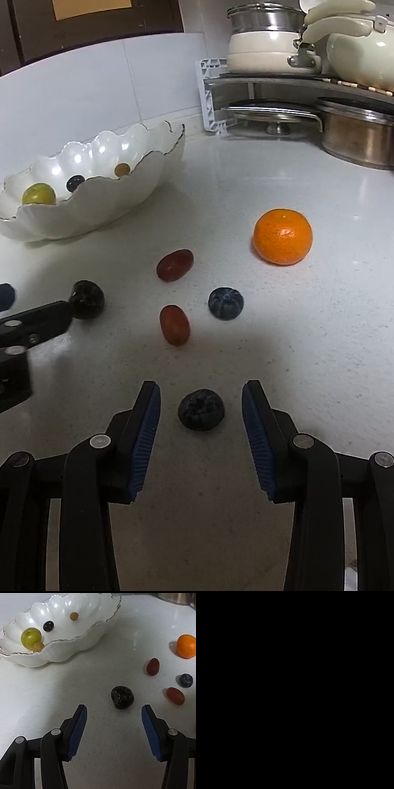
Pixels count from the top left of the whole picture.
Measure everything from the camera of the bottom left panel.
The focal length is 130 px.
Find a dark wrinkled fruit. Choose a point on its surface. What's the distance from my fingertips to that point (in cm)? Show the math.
Where the fingertips would meet: pixel (114, 707), depth ≈ 13.1 cm
Dark wrinkled fruit: pixel (122, 697), depth ≈ 15.0 cm
Forward = object depth - fingertip depth = 15.0 - 13.1 = 1.9 cm
Right of the fingertips ≈ 1.0 cm
Down from the fingertips ≈ -0.7 cm
Distance = sqrt(forward^2 + right^2 + down^2) = sqrt(1.9^2 + 1.0^2 + (-0.7)^2) = 2.3 cm
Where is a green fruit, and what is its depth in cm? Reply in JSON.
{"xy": [30, 637], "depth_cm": 21.6}
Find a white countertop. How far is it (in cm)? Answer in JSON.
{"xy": [31, 699], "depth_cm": 17.6}
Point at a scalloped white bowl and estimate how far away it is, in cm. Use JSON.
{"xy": [82, 644], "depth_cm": 18.7}
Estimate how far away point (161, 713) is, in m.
0.153
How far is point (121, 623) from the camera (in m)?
0.297
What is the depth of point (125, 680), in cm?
19.1
